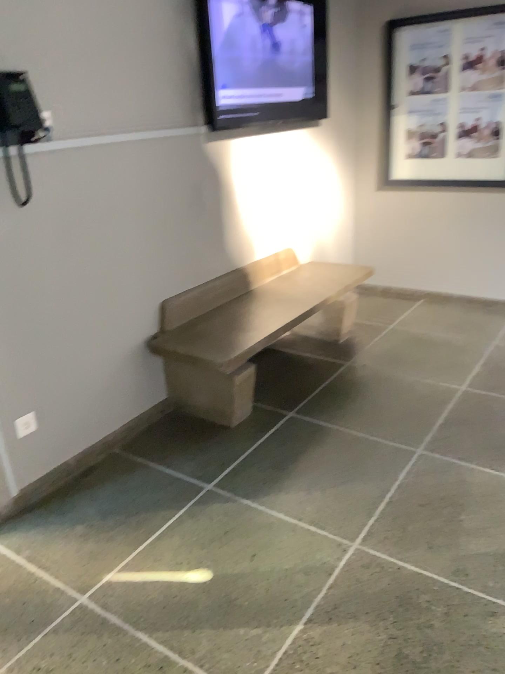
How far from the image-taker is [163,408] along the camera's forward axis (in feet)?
9.91

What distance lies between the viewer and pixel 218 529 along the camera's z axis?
2.18 meters

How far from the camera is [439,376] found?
3238 mm

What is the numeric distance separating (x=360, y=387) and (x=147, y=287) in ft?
4.29

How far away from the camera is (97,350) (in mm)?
2629

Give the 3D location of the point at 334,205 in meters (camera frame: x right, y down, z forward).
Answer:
(0.63, -1.01, 4.38)

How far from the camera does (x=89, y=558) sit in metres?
2.08

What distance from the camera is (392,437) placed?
270 cm

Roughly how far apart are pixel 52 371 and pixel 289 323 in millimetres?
1207

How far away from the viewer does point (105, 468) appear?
8.59 ft

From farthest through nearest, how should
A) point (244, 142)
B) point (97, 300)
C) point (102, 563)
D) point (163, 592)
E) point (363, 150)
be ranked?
1. point (363, 150)
2. point (244, 142)
3. point (97, 300)
4. point (102, 563)
5. point (163, 592)

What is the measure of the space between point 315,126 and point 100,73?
1946 mm

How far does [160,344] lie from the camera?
2791 mm

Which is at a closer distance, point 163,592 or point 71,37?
point 163,592

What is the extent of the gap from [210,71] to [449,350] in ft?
7.09

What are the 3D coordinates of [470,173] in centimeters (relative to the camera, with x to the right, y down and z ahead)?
(154, -114, 399)

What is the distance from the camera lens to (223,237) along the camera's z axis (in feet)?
10.8

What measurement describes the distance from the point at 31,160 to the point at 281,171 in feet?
6.12

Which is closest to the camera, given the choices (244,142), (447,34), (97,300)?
(97,300)

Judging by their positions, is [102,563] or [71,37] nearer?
[102,563]

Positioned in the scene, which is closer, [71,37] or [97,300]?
[71,37]

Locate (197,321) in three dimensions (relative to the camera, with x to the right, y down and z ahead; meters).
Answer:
(-0.31, -0.07, 3.06)

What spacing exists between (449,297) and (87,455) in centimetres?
301
